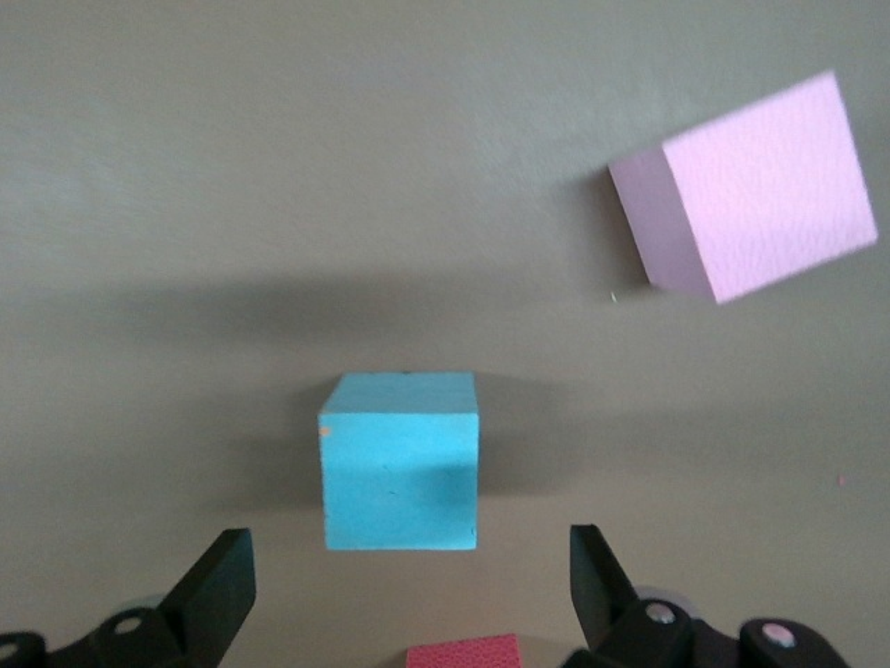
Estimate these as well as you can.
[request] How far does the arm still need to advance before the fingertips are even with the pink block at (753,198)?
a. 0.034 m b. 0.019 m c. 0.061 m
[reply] a
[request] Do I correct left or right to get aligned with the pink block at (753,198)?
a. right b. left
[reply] a
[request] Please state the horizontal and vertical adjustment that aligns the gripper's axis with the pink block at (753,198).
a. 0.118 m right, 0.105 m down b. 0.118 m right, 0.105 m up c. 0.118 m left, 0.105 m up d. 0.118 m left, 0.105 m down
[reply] b
